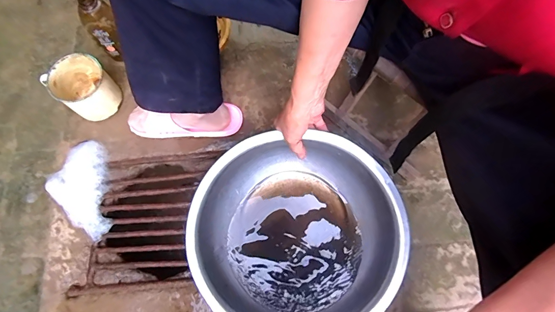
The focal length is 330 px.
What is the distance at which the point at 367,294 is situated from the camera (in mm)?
564

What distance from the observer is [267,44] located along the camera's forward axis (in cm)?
79.9

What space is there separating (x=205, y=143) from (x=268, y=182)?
18.2cm

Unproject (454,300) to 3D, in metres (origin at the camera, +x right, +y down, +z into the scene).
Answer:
(0.327, 0.266, 0.617)

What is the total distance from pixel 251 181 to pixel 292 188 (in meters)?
0.082

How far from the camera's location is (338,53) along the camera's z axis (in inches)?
16.47

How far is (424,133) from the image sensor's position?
429mm

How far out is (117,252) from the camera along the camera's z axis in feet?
2.165

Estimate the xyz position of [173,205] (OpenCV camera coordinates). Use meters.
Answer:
(-0.220, 0.104, 0.684)

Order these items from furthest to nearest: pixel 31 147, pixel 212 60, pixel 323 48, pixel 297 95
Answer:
pixel 31 147 > pixel 212 60 > pixel 297 95 > pixel 323 48

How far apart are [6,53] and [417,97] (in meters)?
0.942

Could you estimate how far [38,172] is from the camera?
69.5cm

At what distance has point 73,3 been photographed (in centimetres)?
82.6

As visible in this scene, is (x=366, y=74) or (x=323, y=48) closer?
(x=323, y=48)

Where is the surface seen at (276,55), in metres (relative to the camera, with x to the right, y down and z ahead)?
(-0.003, -0.244, 0.786)

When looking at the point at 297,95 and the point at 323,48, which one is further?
the point at 297,95

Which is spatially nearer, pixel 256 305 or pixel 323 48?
pixel 323 48

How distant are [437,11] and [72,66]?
71.9 centimetres

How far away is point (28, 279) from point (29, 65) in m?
0.498

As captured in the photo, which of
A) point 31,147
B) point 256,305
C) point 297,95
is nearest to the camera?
point 297,95

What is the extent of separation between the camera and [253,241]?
2.069 feet

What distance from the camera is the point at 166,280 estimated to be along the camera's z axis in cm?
64.0

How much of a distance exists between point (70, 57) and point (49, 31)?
0.209 metres
